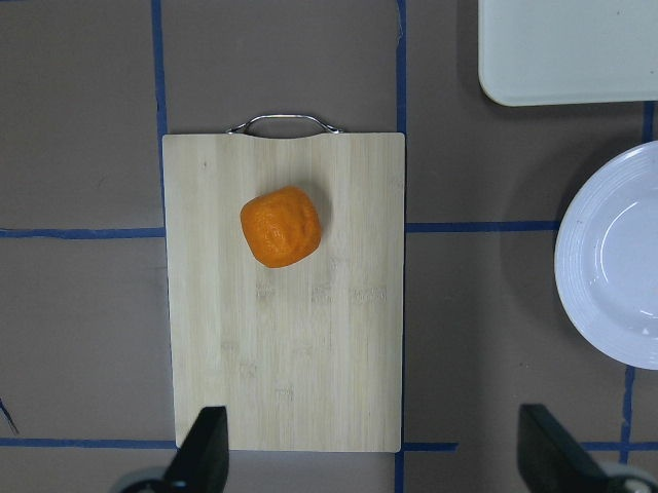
how far is the metal handle at [245, 125] off the gripper line vertically in the hand cam
(in centimetres) Roughly is fine. 15 up
How should the TCP move, along its own three axes, to reach the orange? (in centimetres) Roughly is fine. 6 to the left, 5 up, 26 forward
What lateral correction lines the TCP up with the wooden cutting board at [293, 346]? (in centimetres) Roughly is fine. 5 to the left
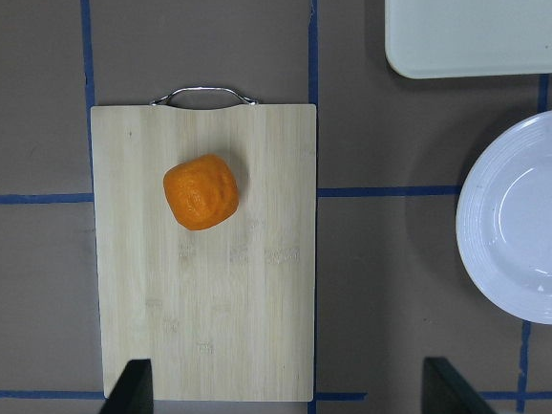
how far is the metal handle off the gripper line vertically in the hand cam
(in centimetres) Roughly is fine. 14 up
How should the TCP move, along its own three axes, to reach the round plate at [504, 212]? (in centimetres) Roughly is fine. 26 to the right, 2 up, 31 forward
What lateral correction lines the TCP up with the metal handle? (in centimetres) Roughly is fine. 10 to the left
